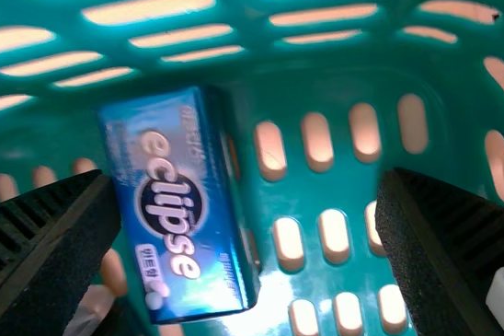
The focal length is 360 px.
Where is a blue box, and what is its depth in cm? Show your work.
Position in the image: (165, 140)
Endpoints: (155, 97), (205, 317)
Size in pixels = √((205 - 155)² + (317 - 97)²) = 226 px
True size ≈ 7.6 cm
Distance = focal length × true size / size in pixels = 360 × 7.6 / 226 = 12.1 cm
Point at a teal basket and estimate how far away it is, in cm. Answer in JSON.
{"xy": [357, 52], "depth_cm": 12.1}
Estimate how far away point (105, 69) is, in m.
0.103
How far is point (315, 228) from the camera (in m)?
0.141
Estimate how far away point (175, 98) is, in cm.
11.4
